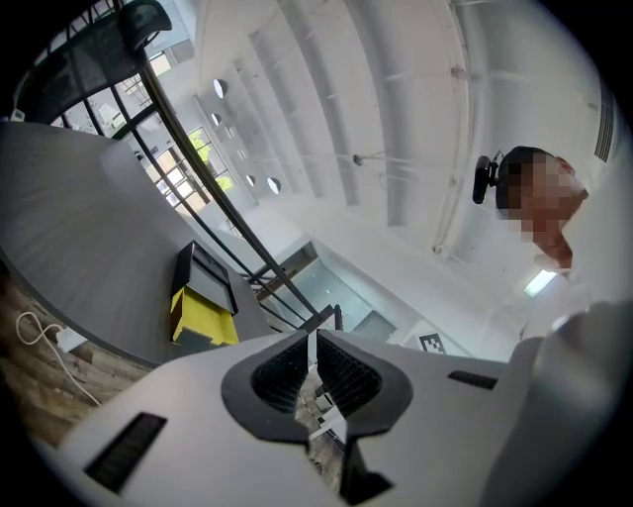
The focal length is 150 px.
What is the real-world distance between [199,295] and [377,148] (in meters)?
3.12

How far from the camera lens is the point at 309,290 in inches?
183.25

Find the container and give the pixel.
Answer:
[202,297]

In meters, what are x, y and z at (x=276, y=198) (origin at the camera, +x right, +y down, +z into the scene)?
(-1.633, -2.325, 5.835)

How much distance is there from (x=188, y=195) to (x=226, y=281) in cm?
650.0

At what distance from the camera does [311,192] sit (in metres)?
4.66

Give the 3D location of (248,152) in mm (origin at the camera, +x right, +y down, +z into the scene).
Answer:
(-2660, -4073, 4942)

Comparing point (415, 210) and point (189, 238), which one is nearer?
point (189, 238)

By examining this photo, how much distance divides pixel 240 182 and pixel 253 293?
21.218ft

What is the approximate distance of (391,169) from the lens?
2.27m

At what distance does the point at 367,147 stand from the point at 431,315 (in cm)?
311.8

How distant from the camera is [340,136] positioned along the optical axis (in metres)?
2.69

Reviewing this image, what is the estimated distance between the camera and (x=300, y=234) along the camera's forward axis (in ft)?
13.96

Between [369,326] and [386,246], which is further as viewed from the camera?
[369,326]

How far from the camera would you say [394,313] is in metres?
3.15

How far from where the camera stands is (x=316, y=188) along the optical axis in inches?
173.74

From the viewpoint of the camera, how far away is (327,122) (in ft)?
8.15

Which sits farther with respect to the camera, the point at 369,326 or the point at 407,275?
the point at 369,326
